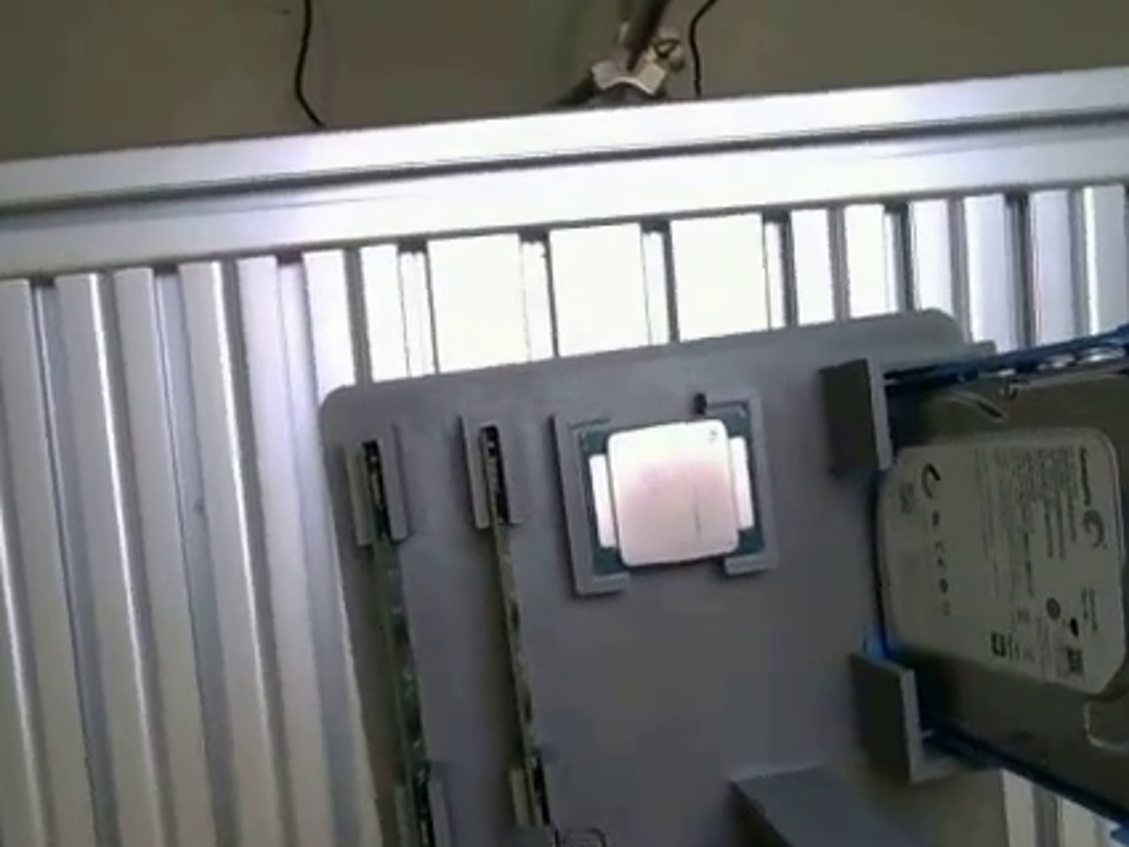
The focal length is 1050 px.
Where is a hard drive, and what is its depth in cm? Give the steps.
Pixel: (1095, 598)
Opposite edges: (1097, 338), (1097, 805)
Apparent span = 805 - 338 = 467 px
True span ≈ 10.6 cm
Depth = focal length · true span / apparent span = 1050 · 10.6 / 467 = 23.8 cm
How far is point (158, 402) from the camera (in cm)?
34.3
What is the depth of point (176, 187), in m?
0.336
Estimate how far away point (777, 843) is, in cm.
30.2
